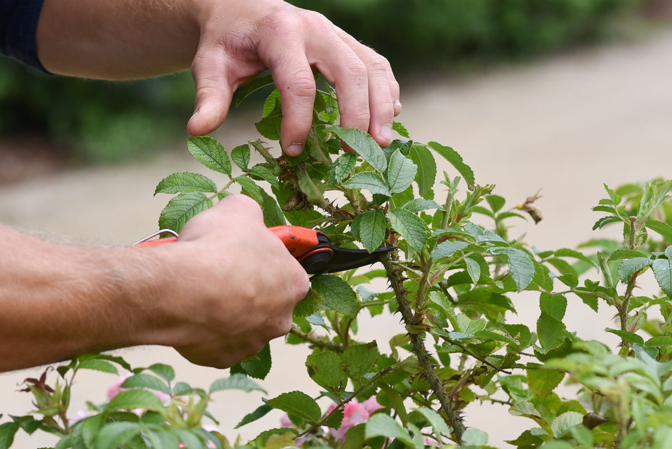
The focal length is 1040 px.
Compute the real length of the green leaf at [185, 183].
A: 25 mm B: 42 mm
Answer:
B: 42 mm
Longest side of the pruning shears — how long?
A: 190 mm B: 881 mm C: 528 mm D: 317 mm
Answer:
A: 190 mm
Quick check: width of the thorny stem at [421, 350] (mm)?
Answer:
9 mm.
